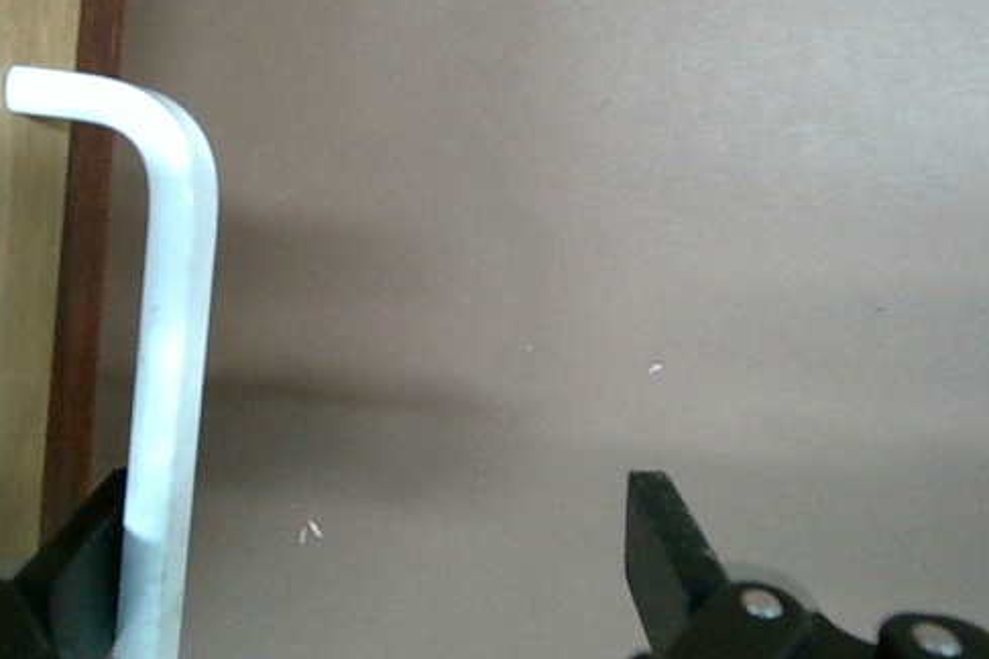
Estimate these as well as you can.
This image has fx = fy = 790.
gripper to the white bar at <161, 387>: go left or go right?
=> Going by the photo, left.
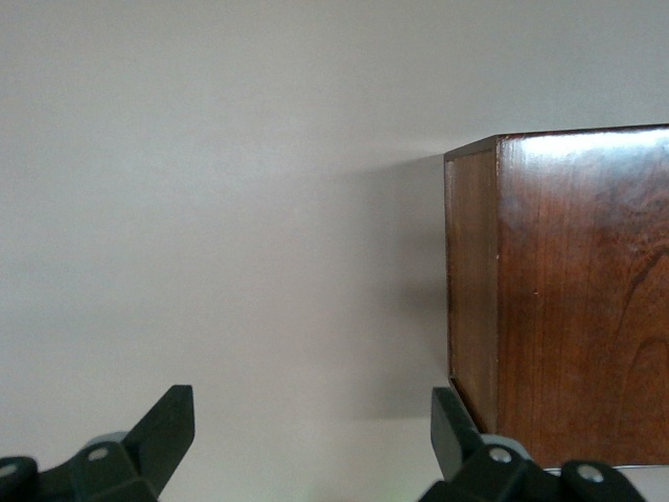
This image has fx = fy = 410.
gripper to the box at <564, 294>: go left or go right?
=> Going by the photo, right.
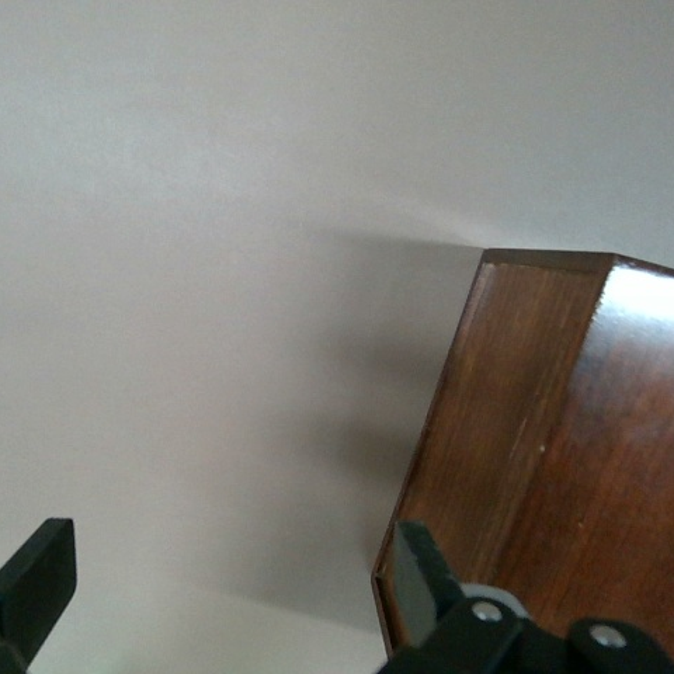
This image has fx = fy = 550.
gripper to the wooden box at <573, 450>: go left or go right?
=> Going by the photo, right.
